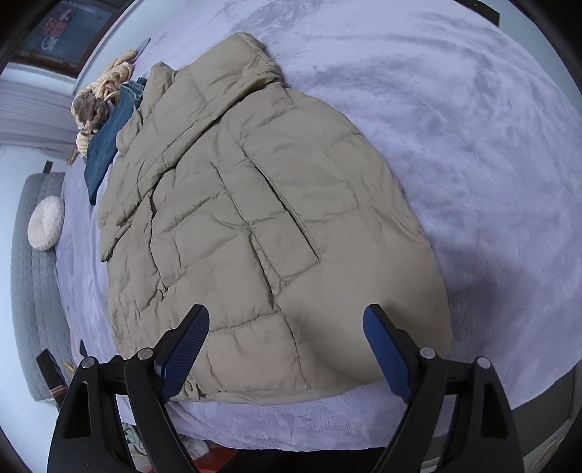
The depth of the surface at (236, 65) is 0.229 m.
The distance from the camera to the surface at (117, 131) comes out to 0.478 m.
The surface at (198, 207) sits 0.223 m from the camera.
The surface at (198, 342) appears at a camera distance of 0.097 m.
